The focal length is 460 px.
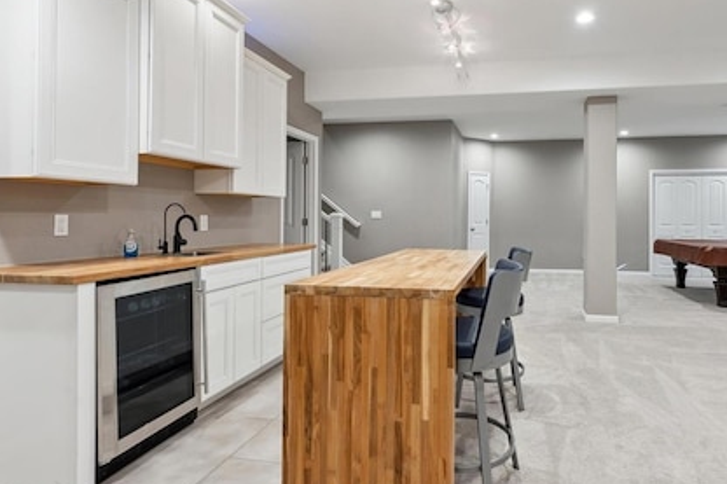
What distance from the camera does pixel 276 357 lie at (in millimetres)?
3477

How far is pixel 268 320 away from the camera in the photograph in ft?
10.8

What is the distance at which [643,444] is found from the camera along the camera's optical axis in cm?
217

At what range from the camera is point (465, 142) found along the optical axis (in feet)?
26.9

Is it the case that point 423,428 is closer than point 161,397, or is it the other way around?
point 423,428

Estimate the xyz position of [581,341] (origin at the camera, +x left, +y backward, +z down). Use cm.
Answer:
(-199, -402, 90)

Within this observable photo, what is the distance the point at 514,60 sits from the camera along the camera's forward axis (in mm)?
4479

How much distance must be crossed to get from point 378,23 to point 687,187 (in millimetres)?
7127

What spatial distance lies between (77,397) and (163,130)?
1387mm

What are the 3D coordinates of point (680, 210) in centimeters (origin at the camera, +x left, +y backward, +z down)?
(-589, -777, -58)

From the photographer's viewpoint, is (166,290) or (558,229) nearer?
(166,290)

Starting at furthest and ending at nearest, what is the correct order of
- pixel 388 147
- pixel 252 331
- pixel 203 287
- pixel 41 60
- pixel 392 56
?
pixel 388 147, pixel 392 56, pixel 252 331, pixel 203 287, pixel 41 60

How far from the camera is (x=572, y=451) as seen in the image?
2165 mm

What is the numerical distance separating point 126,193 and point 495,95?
351 cm

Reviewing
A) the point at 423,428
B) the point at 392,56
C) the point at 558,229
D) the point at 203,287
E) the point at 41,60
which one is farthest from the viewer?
the point at 558,229

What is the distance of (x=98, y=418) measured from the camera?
2136 millimetres

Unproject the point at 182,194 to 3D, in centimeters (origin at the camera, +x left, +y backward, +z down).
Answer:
(121, -341, -34)

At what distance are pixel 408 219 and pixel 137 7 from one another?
4.81 meters

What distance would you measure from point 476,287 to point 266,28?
277 centimetres

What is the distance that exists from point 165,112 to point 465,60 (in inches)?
118

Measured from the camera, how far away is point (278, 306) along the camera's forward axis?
11.2 ft

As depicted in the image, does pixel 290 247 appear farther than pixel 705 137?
No

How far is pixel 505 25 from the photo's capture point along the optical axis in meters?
3.62
